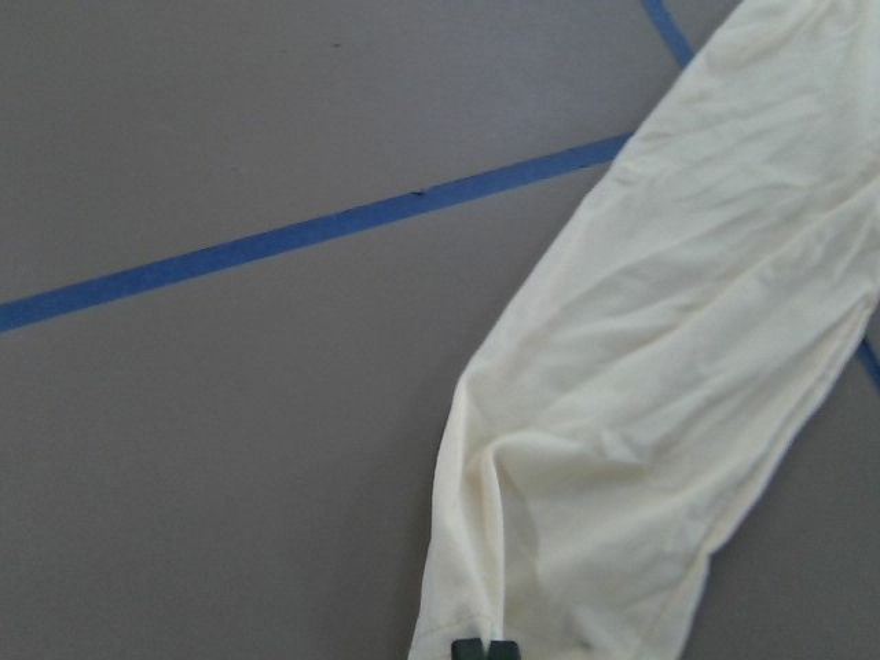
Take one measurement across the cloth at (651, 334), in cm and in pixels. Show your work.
Physical span ≈ 10.8 cm
Edge pixels: (535, 268), (804, 422)
Apparent span = √((804 − 535)² + (422 − 268)²) = 310 px
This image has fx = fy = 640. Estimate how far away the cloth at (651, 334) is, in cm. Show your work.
Depth = focal length × physical span / apparent span = 640 × 10.8 / 310 = 22.3 cm
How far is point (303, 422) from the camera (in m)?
0.21
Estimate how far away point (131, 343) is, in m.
0.21
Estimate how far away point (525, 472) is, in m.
0.20
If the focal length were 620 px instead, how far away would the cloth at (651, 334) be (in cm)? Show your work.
Depth = focal length × physical span / apparent span = 620 × 10.8 / 310 = 21.6 cm
